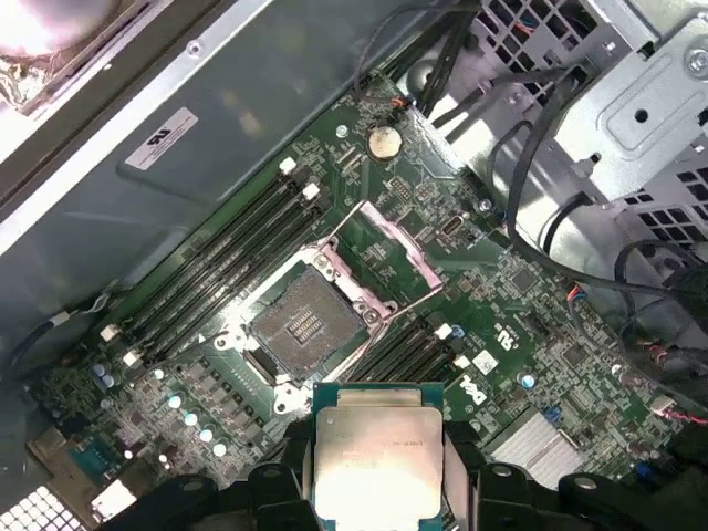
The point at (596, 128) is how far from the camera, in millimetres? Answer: 193 millimetres
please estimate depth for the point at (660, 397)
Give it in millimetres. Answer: 280 millimetres
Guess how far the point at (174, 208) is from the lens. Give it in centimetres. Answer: 23.0 centimetres
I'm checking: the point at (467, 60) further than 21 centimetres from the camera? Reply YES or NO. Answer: YES
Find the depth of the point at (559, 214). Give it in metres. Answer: 0.282 metres
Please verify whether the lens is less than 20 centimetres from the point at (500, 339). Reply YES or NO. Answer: NO
